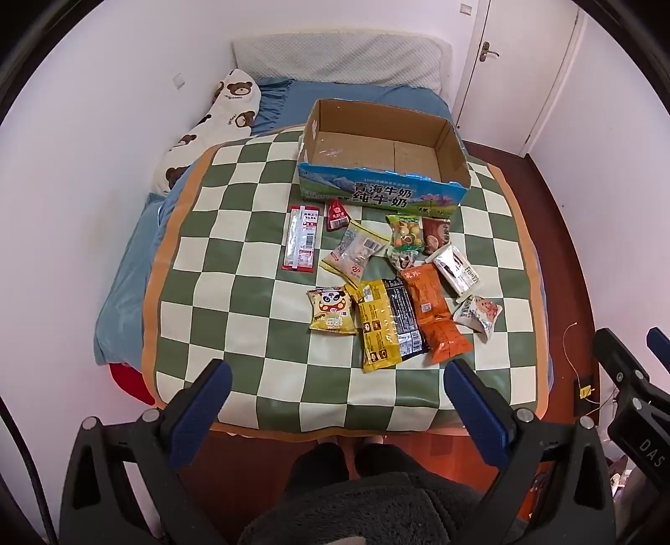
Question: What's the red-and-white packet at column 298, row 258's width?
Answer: 5.5 cm.

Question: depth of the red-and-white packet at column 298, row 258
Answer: 47.8 cm.

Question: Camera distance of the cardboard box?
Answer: 56.8 cm.

